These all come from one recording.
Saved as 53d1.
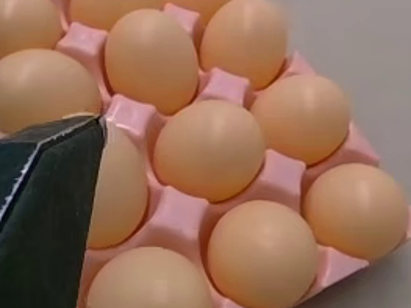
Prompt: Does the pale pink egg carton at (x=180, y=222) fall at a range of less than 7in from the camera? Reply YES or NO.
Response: NO

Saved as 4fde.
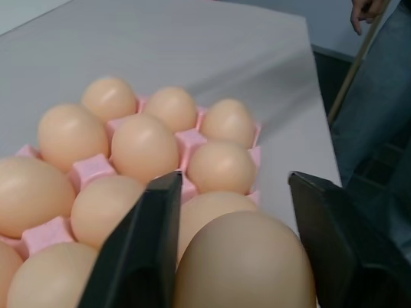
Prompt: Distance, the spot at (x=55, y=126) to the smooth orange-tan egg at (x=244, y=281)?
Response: approx. 5.8in

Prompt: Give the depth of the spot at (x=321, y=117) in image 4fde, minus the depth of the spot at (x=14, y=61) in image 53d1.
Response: 2.8in

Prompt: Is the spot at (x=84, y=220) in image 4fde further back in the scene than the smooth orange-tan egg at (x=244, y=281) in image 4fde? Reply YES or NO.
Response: YES

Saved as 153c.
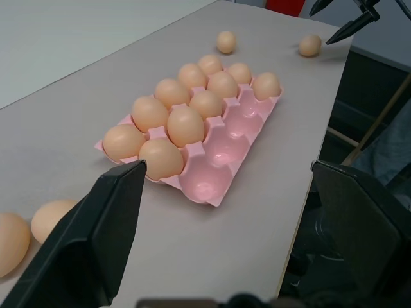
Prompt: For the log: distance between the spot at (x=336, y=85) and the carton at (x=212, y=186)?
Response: approx. 12.5in

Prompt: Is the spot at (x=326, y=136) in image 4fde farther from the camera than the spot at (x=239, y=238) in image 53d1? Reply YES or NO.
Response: YES

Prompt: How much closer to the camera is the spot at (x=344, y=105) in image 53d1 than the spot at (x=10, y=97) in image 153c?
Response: 2.6in

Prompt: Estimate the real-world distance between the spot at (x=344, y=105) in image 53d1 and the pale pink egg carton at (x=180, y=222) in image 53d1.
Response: approx. 3.5in

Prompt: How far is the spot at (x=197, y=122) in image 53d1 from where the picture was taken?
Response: approx. 9.4in

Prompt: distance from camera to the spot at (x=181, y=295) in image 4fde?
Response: approx. 3.0in

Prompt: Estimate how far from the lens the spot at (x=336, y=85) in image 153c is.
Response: approx. 16.8in

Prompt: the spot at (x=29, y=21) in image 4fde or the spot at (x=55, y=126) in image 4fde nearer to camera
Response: the spot at (x=55, y=126) in image 4fde

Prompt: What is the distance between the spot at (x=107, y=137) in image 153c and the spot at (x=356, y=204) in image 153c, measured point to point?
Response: approx. 8.4in

